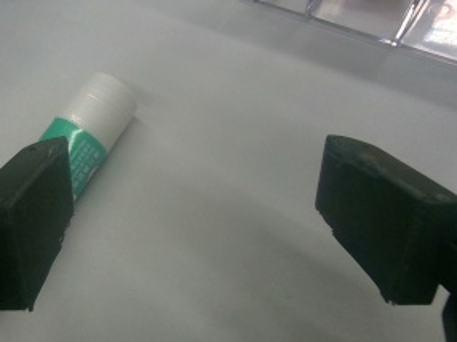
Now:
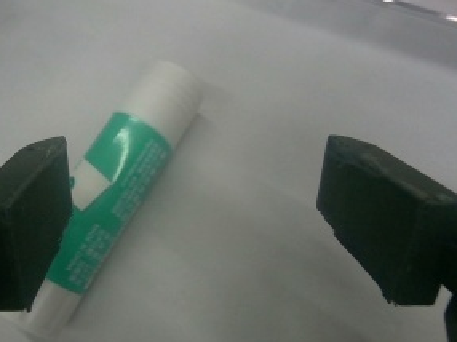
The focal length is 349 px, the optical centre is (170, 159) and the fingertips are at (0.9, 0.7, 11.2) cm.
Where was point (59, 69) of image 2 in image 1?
[17, 79]
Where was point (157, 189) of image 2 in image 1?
[96, 186]
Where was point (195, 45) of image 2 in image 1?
[139, 57]
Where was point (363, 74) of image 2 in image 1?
[282, 82]
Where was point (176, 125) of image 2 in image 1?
[110, 128]
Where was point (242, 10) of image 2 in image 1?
[181, 25]
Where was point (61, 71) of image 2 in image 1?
[19, 81]
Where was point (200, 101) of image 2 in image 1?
[135, 107]
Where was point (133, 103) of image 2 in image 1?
[71, 109]
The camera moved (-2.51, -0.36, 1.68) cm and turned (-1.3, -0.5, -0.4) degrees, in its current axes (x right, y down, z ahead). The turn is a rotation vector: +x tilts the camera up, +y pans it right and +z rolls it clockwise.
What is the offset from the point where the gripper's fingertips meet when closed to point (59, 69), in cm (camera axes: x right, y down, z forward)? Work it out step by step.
In image 1: (17, 79)
Lens distortion: small
Corrected for the turn = (17, 79) rotated by (1.3, 0.5, 0.4) degrees = (20, 70)
Disparity in x = 20 - 59 = -39 px
Pixels from centre = 20 - 170 = -150 px
Depth = (focal length * move right - pixels from centre * move ahead) / disparity = (349 * (-2.51) - (-150) * 1.68) / (-39) = (-875.99 - (-252)) / (-39) = -623.99 / (-39) = 16.0 cm
Right of the camera = (x - centre x) * depth / focal length = (59 - 170) * 16.0 / 349 = -5.1 cm
Down from the camera = (y - centre y) * depth / focal length = (69 - 159) * 16.0 / 349 = -4.1 cm
From the fingertips = (right, down, depth) - fingertips = (-5.1, -4.1, 16.0) - (0.9, 0.7, 11.2) = (-6.0, -4.8, 4.8) cm
Would closing now pinch that exact spot? no
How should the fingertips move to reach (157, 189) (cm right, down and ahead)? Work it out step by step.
In image 1: (96, 186)
Lens distortion: small
Corrected for the turn = (96, 186) rotated by (1.3, 0.5, 0.4) degrees = (99, 178)
Disparity in x = 99 - 157 = -58 px
Pixels from centre = 99 - 170 = -71 px
Depth = (focal length * move right - pixels from centre * move ahead) / disparity = (349 * (-2.51) - (-71) * 1.68) / (-58) = (-875.99 - (-119.28)) / (-58) = -756.71 / (-58) = 13.0 cm
Right of the camera = (x - centre x) * depth / focal length = (157 - 170) * 13.0 / 349 = -0.5 cm
Down from the camera = (y - centre y) * depth / focal length = (189 - 159) * 13.0 / 349 = 1.1 cm
From the fingertips = (right, down, depth) - fingertips = (-0.5, 1.1, 13.0) - (0.9, 0.7, 11.2) = (-1.4, 0.4, 1.8) cm
Would closing now pinch that exact spot? no
